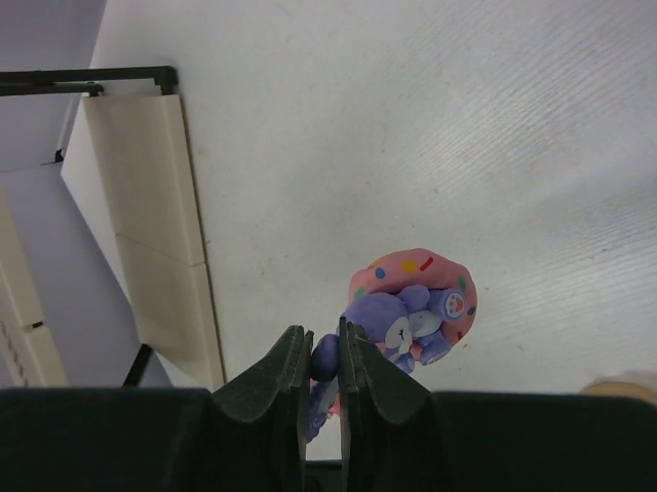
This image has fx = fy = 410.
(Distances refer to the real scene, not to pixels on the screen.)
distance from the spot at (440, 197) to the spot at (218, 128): 11.4 inches
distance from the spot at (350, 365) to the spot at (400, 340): 3.7 inches
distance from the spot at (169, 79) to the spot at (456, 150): 14.4 inches
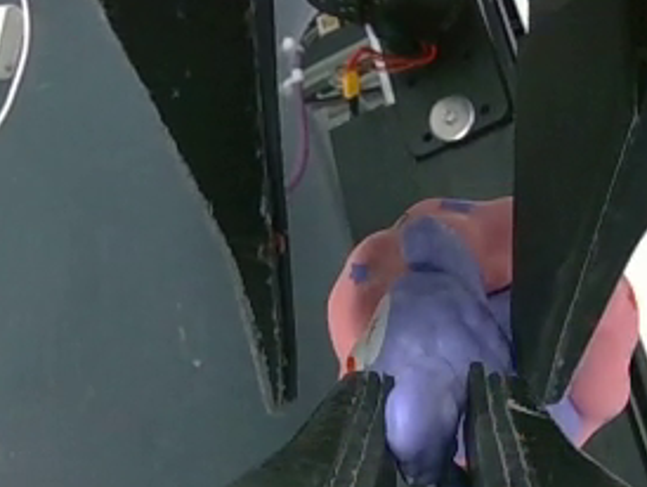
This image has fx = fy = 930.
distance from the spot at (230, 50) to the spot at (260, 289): 1.7 inches
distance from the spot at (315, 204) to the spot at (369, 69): 3.7 inches
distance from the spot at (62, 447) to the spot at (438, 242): 22.5 inches
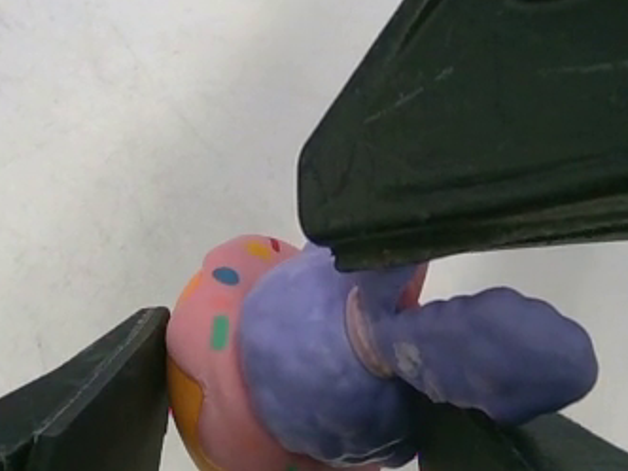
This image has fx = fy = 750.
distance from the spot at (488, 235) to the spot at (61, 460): 2.2 inches
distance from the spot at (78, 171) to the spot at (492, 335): 14.0 inches
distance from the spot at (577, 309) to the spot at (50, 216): 11.4 inches
